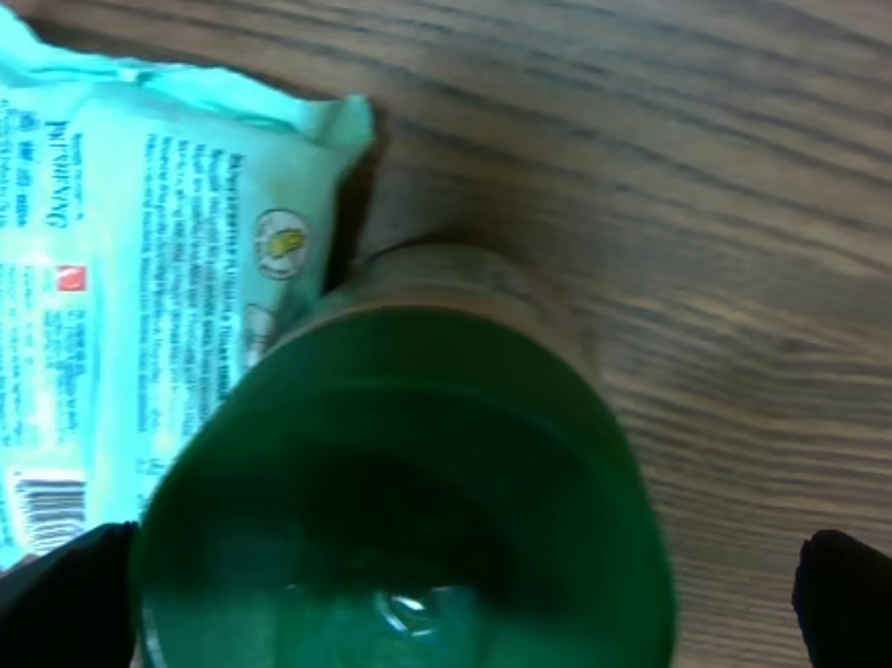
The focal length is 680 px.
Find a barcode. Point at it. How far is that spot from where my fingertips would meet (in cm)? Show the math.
Where the fingertips would meet: at (474, 563), depth ≈ 9.5 cm
Barcode: at (51, 501), depth ≈ 14.7 cm
Forward = object depth − fingertip depth = 14.7 − 9.5 = 5.2 cm
Right of the fingertips ≈ -9.2 cm
Down from the fingertips ≈ 0.6 cm
Straight-line distance = √(forward² + right² + down²) = √(5.2² + (-9.2)² + 0.6²) = 10.6 cm
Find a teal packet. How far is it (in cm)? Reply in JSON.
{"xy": [158, 168], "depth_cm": 12.1}
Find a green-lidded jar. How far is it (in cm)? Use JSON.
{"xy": [400, 545], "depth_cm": 7.7}
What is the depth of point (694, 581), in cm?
17.3
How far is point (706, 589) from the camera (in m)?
0.174
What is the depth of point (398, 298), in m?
0.098
